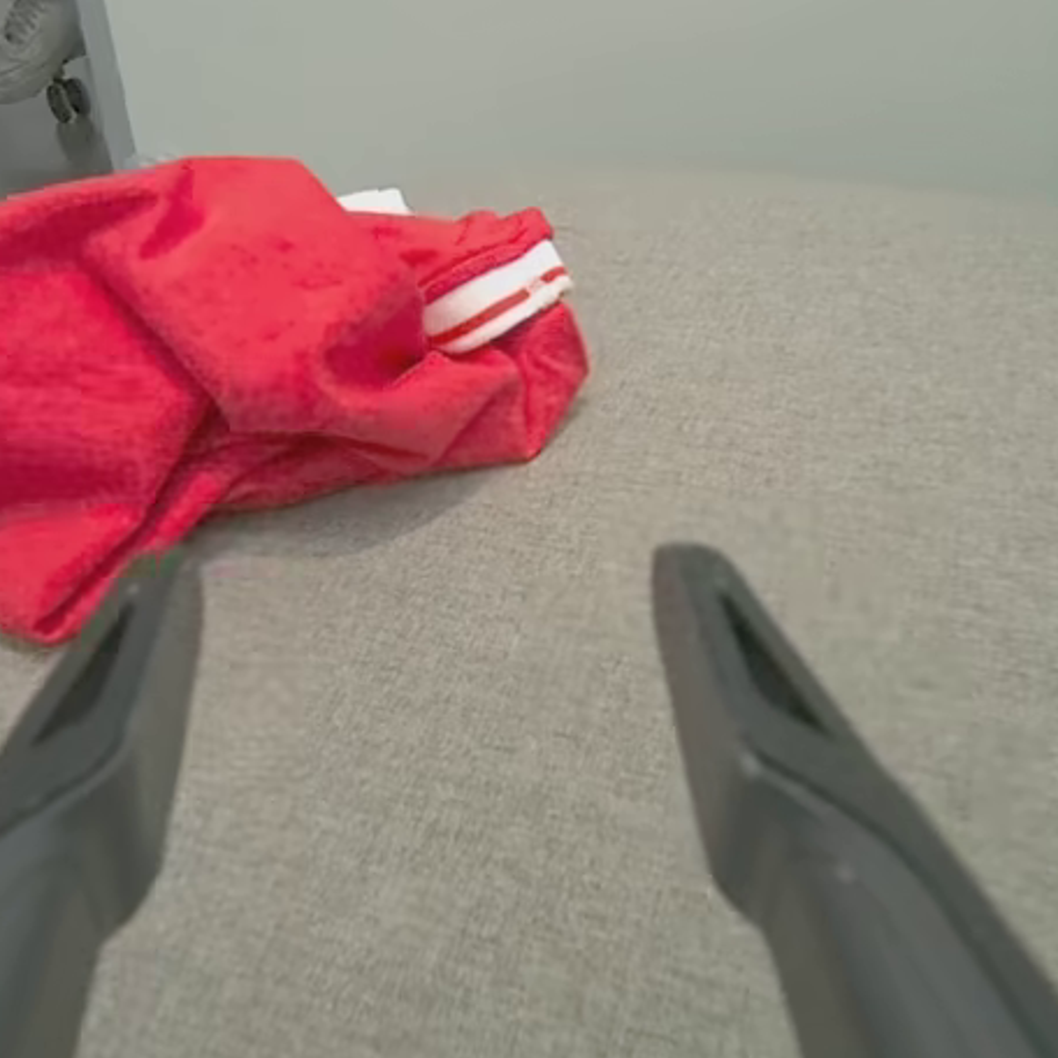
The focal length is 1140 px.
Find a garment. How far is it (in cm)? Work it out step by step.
Position in the image: (219, 353)
Opposite edges: (142, 171), (273, 506)
Span in the image = sqrt((273 - 142)^2 + (506 - 171)^2) = 360 px
Actual span: about 8.7 cm
Distance = focal length * actual span / span in the image = 1140 * 8.7 / 360 = 27.6 cm
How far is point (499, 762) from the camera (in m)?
0.224
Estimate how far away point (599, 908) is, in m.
0.198
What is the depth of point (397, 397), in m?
0.264
